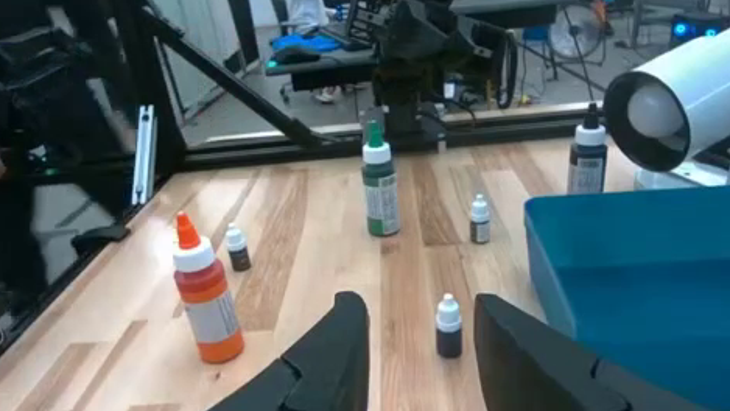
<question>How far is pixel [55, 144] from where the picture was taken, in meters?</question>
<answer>It's roughly 0.829 meters from the lens.</answer>
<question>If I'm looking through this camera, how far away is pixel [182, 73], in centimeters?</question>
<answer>Roughly 455.9 centimeters from the viewpoint.</answer>
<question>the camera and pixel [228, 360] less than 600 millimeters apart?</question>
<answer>Yes</answer>
